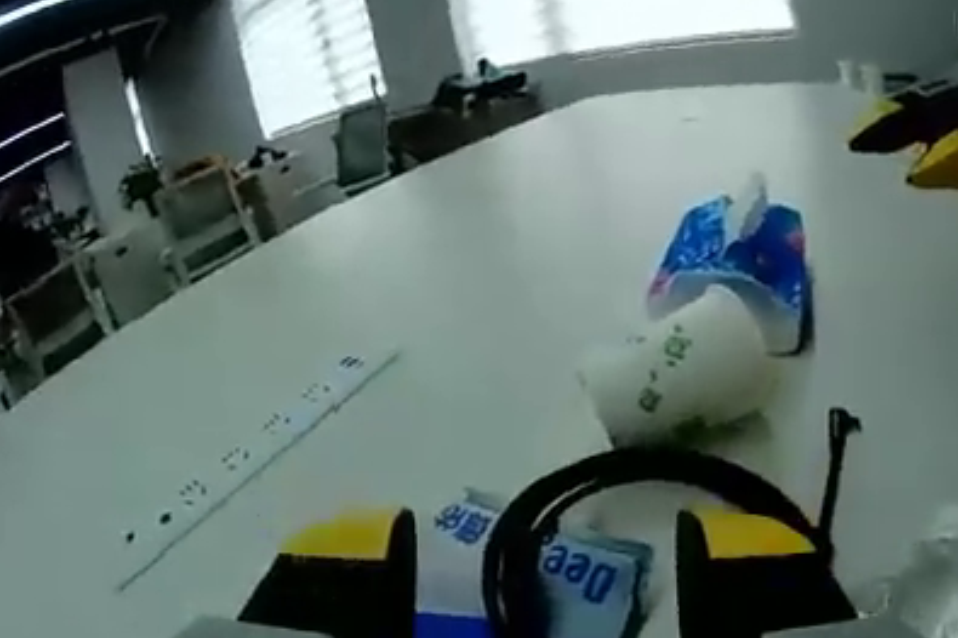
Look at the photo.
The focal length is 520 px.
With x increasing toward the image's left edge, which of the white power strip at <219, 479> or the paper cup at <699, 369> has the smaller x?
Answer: the paper cup
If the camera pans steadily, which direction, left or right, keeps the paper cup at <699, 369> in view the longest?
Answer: right
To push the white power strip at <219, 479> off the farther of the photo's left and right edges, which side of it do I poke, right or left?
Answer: left
